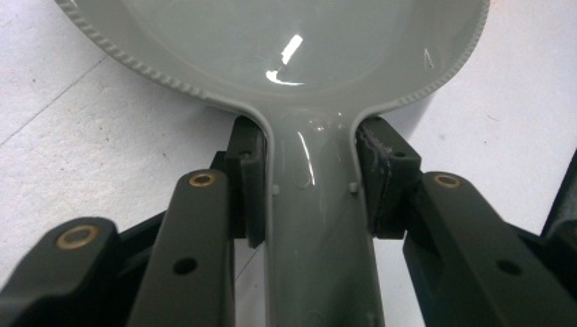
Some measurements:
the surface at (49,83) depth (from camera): 4.3 in.
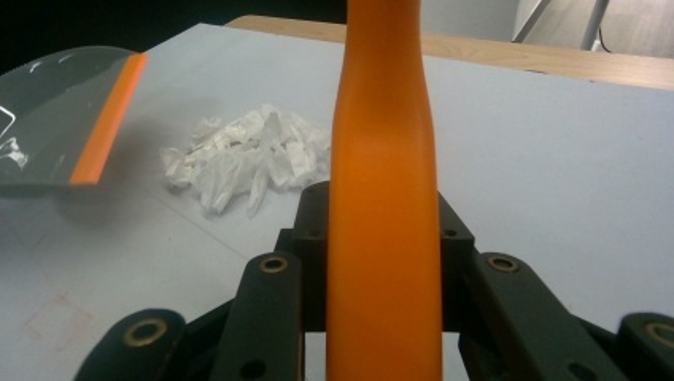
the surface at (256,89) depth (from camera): 15.7 in.
